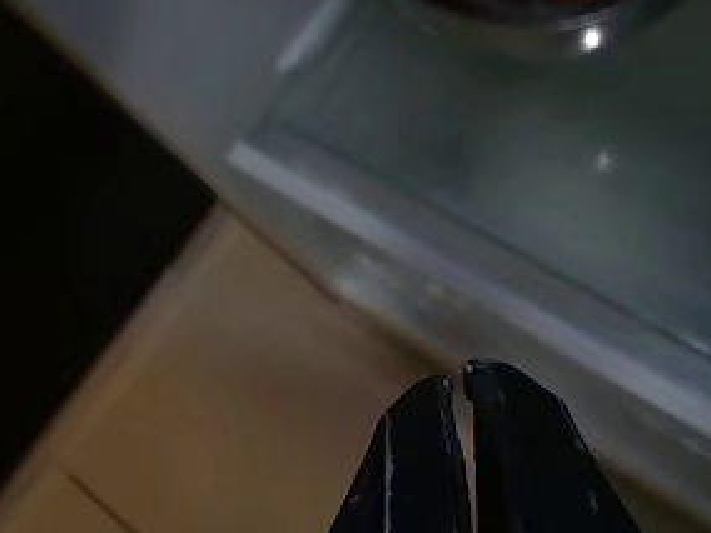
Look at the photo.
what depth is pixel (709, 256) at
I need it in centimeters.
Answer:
40.8 centimeters
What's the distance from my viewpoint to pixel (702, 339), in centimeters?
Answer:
40.1 centimeters
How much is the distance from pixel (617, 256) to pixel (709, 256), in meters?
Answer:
0.037 meters
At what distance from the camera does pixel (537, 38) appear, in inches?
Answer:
14.5 inches
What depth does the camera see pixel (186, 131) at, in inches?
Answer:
17.2 inches
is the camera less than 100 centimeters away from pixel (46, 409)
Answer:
yes
